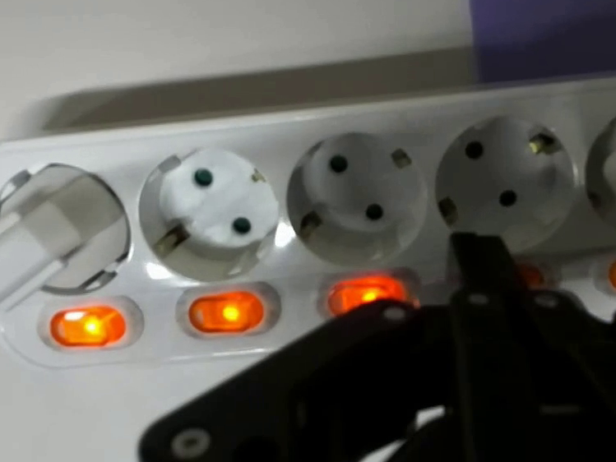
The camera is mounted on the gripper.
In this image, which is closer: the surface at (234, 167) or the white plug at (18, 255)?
the white plug at (18, 255)
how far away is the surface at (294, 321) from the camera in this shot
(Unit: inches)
7.3in
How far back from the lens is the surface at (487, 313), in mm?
120mm
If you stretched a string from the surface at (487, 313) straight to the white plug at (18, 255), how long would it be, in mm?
116mm
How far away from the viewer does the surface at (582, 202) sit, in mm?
164mm
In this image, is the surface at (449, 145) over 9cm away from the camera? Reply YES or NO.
YES
